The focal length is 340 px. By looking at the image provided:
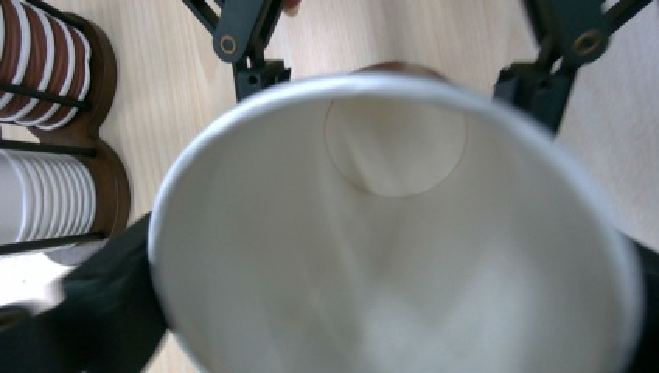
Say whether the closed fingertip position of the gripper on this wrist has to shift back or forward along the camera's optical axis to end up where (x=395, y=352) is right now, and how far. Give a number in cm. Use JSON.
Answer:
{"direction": "back", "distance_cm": 1.9}

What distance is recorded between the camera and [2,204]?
205 millimetres

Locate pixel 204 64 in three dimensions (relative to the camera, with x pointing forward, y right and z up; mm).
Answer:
(242, -90, 88)

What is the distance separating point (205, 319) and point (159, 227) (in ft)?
0.085

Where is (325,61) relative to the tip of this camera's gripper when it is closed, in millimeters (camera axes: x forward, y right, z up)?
(100, -12, 87)

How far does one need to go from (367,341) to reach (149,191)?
8.70 inches

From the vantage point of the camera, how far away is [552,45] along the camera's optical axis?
0.071 meters

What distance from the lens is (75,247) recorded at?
263 millimetres

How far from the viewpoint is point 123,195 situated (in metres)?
0.257

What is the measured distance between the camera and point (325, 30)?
214 mm

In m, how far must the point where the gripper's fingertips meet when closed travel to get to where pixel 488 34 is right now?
0.138

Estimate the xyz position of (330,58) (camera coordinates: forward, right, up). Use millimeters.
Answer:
(212, 1, 81)

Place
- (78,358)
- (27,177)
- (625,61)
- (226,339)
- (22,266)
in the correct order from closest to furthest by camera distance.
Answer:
(78,358), (226,339), (625,61), (27,177), (22,266)

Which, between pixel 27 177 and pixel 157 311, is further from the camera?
pixel 27 177

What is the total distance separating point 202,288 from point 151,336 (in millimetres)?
14

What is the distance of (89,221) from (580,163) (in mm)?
322

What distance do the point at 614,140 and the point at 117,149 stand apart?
12.85 inches

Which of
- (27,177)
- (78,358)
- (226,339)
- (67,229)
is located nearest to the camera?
(78,358)

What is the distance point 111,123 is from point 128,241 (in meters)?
0.249

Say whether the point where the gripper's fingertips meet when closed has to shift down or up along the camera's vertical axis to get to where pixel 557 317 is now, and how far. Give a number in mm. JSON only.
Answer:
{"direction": "down", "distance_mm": 20}

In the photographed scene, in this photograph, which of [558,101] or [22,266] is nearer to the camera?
[558,101]

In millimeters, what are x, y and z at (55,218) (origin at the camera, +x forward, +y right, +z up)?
(229, -188, -21)

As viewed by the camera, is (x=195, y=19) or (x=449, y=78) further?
(x=195, y=19)

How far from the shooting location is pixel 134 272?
0.209 feet

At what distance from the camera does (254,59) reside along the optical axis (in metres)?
0.085

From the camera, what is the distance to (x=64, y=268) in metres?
0.285

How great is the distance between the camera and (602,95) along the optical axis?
167mm
